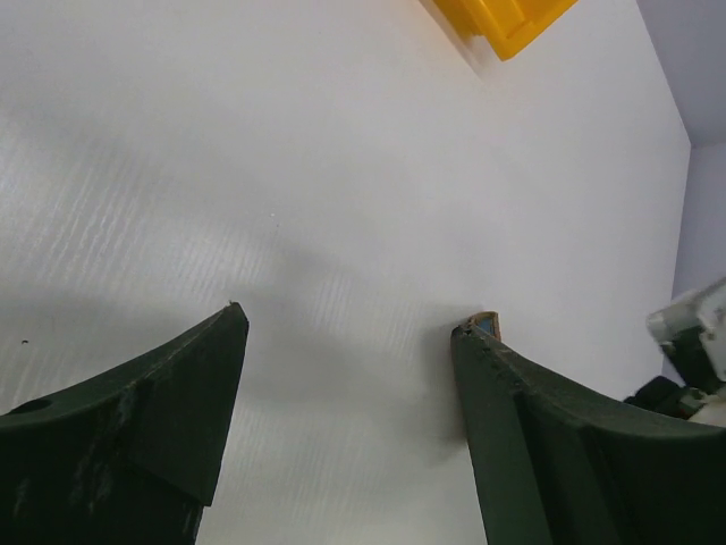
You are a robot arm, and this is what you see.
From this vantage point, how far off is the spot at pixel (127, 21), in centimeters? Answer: 17.8 centimetres
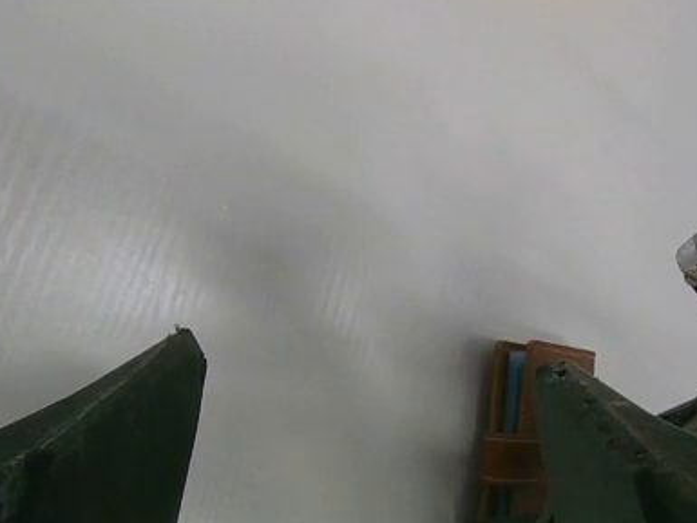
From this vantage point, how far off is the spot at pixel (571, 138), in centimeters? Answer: 36.4 centimetres
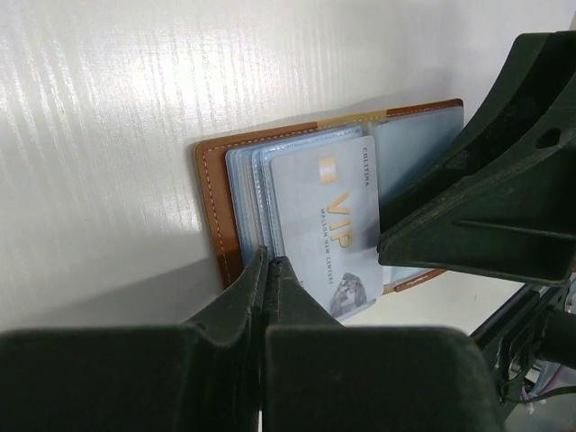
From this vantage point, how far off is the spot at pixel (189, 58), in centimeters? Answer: 12.9 centimetres
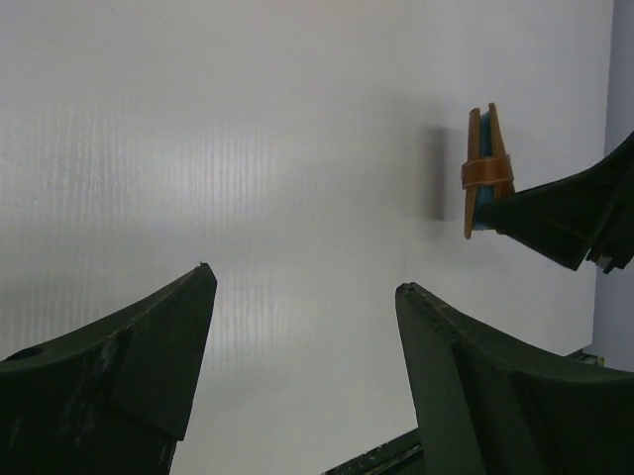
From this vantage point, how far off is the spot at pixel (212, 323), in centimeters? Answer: 23.7 centimetres
